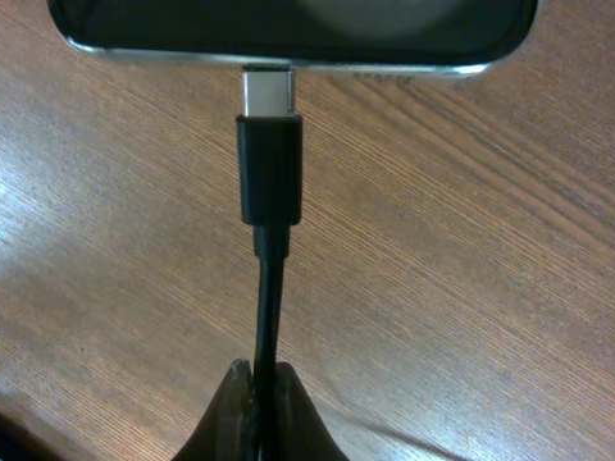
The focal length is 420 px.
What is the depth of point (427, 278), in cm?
26.5
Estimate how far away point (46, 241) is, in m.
0.294
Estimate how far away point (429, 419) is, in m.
0.267
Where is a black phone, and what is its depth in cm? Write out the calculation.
Location: (397, 36)
Edge pixels: (64, 37), (524, 37)
Size in the image = 524 - 64 = 460 px
Physical size ≈ 6.7 cm
Distance from the camera = focal length × physical size / size in the image = 420 × 6.7 / 460 = 6.1 cm
